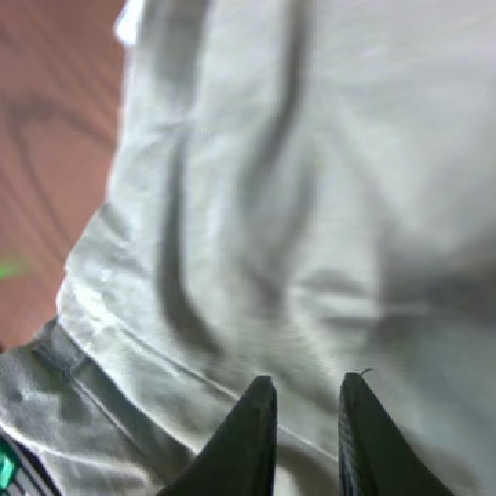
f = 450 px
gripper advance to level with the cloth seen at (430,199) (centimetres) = 6.3
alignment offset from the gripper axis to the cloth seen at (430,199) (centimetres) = right: 3.8, up: 2.6
